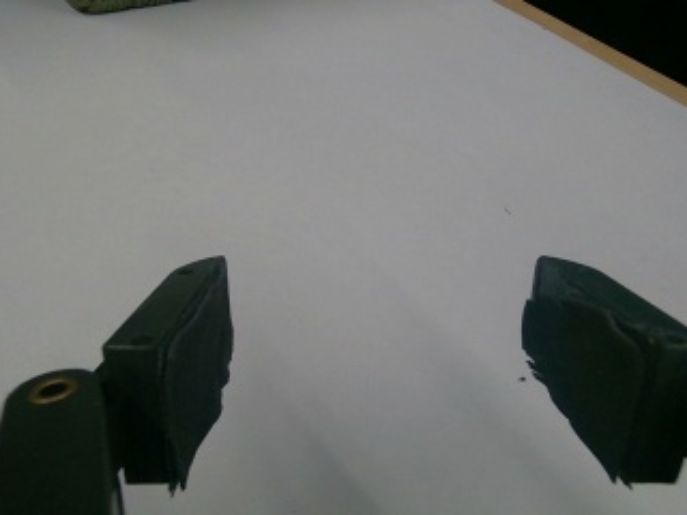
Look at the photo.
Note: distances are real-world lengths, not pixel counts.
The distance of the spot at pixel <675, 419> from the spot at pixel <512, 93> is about 28.3cm.
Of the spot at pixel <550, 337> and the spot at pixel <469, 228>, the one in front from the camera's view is the spot at pixel <550, 337>.
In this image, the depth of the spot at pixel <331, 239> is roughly 19.6cm.
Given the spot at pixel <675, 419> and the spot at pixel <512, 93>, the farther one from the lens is the spot at pixel <512, 93>.
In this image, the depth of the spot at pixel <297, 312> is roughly 17.1cm.
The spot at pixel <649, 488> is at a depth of 14.9cm.
